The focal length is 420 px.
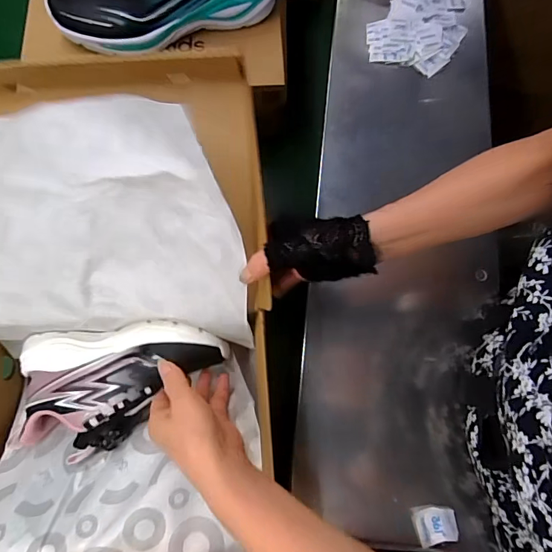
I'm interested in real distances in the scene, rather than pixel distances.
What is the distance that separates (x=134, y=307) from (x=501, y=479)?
0.37 metres

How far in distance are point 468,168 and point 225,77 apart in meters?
0.25

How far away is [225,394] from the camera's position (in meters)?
0.43

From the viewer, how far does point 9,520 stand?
16.10 inches

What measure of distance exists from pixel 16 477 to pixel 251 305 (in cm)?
29.4

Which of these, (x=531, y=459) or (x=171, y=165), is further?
(x=171, y=165)

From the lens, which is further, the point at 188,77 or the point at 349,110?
the point at 349,110

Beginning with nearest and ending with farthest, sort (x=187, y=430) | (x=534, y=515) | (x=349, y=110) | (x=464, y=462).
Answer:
(x=534, y=515)
(x=187, y=430)
(x=464, y=462)
(x=349, y=110)

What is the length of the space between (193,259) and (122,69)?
0.640 ft

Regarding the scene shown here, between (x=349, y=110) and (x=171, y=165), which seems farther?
(x=349, y=110)

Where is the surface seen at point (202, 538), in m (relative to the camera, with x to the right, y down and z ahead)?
(-0.067, 0.239, 0.397)

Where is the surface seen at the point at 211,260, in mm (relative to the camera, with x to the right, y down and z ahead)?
(-61, -15, 399)

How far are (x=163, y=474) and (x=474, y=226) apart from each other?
370mm

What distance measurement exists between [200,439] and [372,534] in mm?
242

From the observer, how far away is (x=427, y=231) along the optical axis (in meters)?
0.37

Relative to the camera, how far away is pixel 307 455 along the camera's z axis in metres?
0.58

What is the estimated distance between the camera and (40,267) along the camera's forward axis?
403mm

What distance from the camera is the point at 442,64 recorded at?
0.59 meters

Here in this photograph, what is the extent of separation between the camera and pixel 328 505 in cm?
46.2

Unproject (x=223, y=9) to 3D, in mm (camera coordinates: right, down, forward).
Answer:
(-62, -311, 472)

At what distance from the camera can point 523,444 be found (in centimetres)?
25.1

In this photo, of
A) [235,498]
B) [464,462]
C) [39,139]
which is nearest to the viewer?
[235,498]

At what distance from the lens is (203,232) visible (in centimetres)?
38.8
